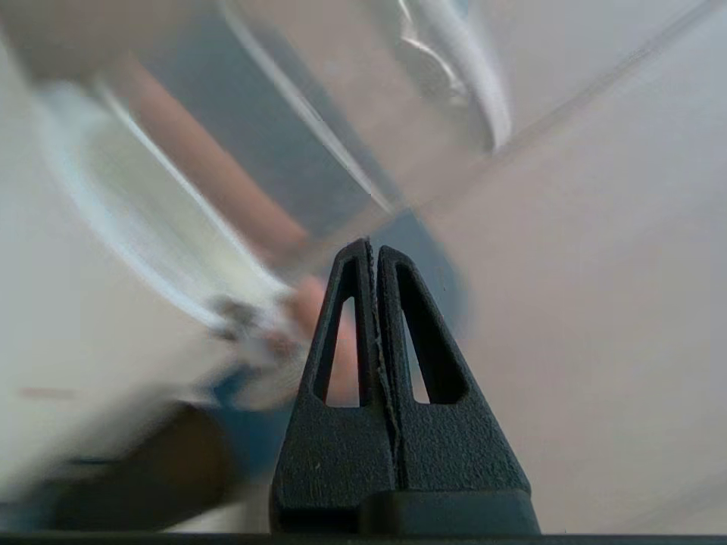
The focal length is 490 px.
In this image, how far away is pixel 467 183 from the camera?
3.919 ft

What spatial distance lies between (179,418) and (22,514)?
129 millimetres

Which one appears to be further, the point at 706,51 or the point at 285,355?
the point at 706,51

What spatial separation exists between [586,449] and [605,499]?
11.5cm

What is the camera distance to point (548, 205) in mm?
1162

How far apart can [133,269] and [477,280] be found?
1.00 meters

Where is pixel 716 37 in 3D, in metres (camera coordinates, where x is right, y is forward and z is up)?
(0.742, 1.104, 0.497)

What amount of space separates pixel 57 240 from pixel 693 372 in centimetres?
122.5

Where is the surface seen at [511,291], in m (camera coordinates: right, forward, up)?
(0.341, 1.174, -0.045)

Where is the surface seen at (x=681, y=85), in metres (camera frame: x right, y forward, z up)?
(0.681, 1.116, 0.404)

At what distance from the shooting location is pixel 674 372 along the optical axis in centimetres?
110.3

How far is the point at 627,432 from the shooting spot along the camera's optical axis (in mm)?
1115

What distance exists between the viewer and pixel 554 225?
1159 mm

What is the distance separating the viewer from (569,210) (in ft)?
3.79

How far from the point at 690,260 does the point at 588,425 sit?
418mm

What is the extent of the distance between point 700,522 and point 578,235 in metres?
0.65

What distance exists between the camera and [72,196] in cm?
27.8

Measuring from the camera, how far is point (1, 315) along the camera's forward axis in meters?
0.28

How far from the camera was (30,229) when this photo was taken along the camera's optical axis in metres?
0.28

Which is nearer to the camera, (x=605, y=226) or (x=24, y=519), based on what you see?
(x=24, y=519)
